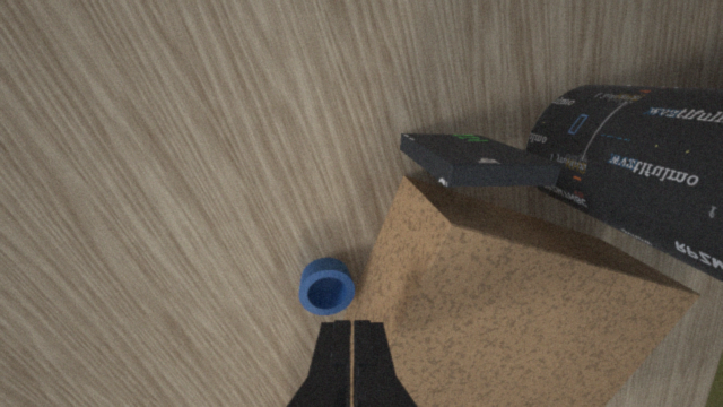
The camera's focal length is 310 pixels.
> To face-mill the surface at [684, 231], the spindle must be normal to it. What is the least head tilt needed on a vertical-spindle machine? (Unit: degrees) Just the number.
90
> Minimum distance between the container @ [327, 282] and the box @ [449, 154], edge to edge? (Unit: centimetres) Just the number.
8
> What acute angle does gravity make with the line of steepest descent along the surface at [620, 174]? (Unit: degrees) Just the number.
0
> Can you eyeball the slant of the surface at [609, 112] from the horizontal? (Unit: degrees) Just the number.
90
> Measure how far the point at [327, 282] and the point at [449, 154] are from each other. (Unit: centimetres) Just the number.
11
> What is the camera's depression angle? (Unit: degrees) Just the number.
65
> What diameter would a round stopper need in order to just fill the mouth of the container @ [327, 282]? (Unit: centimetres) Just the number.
2
